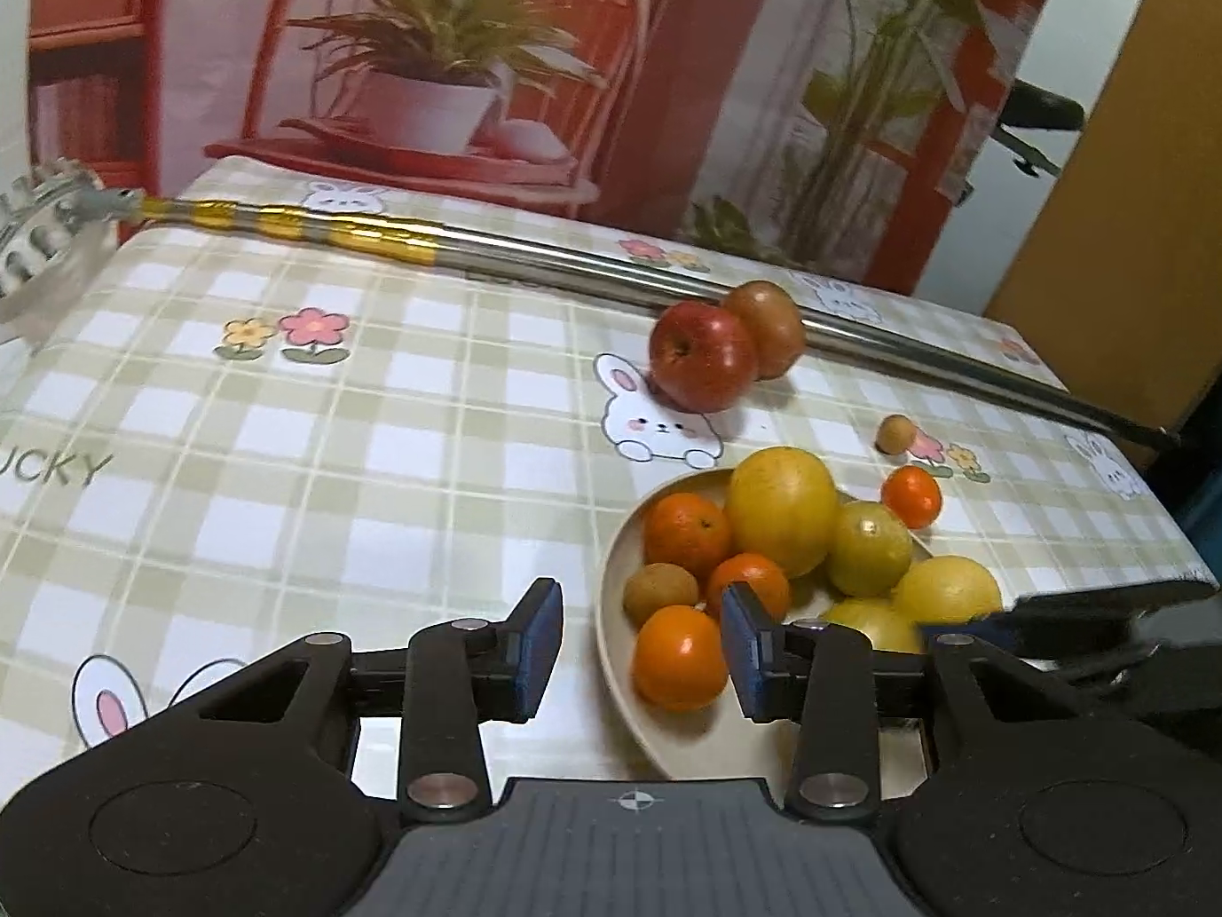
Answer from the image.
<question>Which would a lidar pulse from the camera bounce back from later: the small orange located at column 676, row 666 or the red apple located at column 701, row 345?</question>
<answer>The red apple.</answer>
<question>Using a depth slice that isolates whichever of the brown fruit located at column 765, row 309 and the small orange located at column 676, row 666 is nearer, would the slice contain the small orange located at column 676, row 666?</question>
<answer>Yes.</answer>
